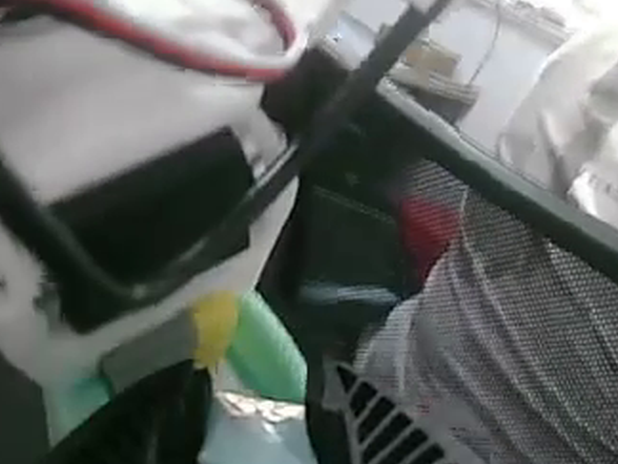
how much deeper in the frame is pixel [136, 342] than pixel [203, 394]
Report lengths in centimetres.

2 cm

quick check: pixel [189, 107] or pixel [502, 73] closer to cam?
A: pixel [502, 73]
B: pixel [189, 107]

B: pixel [189, 107]

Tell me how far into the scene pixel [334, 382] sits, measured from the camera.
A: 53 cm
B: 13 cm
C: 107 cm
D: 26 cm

B: 13 cm

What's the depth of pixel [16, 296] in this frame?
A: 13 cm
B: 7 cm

A: 13 cm

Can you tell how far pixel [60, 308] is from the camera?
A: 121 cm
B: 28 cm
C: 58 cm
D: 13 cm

D: 13 cm

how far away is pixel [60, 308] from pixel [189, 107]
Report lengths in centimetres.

4 cm

